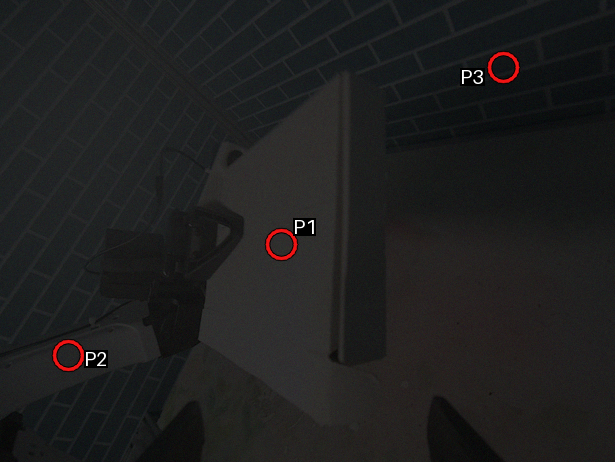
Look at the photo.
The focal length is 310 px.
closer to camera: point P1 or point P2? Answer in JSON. {"value": "point P1"}
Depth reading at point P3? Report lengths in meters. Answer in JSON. {"value_m": 0.462}
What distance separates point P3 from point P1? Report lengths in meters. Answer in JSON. {"value_m": 0.466}
